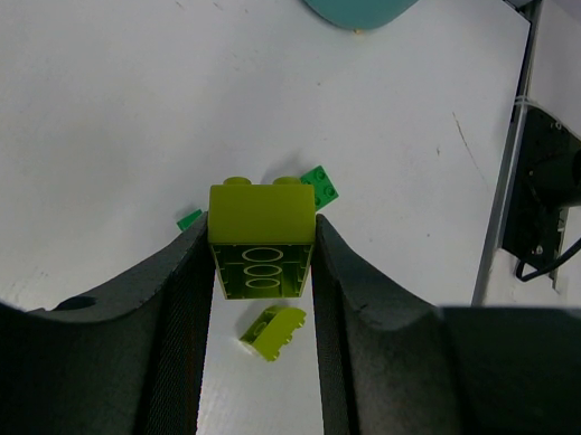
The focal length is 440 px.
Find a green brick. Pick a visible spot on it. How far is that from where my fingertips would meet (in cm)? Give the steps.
Where the fingertips would meet: pixel (264, 221), depth ≈ 14.9 cm
Green brick: pixel (326, 197), depth ≈ 37.1 cm
Ahead = object depth - fingertip depth = 37.1 - 14.9 = 22.2 cm
Right of the fingertips ≈ 4.4 cm
Down from the fingertips ≈ 0.6 cm
Distance = sqrt(ahead^2 + right^2 + down^2) = sqrt(22.2^2 + 4.4^2 + 0.6^2) = 22.6 cm
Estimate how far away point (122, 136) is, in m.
0.352
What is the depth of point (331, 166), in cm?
42.4
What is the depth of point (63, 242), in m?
0.318
